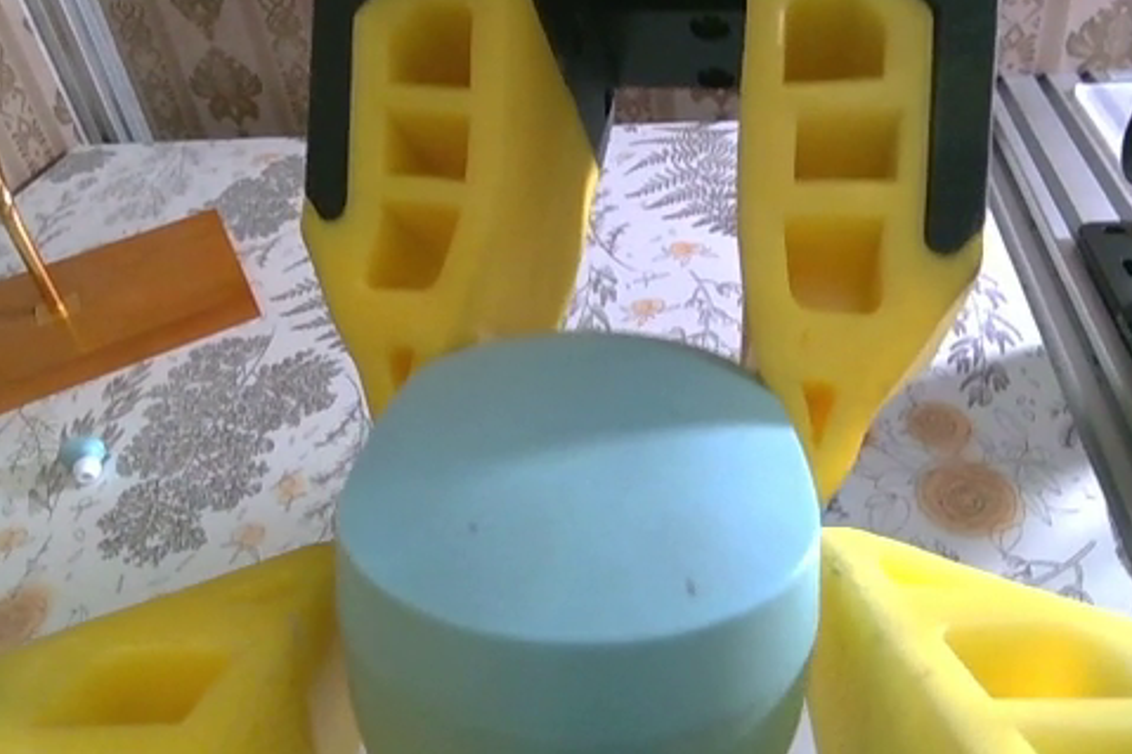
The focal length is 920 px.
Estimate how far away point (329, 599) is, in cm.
7.8
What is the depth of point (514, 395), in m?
0.09
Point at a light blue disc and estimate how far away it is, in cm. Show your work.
Location: (582, 514)
Edge pixels: (339, 572), (816, 572)
Size in the image = 816 - 339 = 477 px
Physical size: about 3.5 cm
Distance from the camera = focal length * physical size / size in the image = 920 * 3.5 / 477 = 6.8 cm
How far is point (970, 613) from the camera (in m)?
0.07
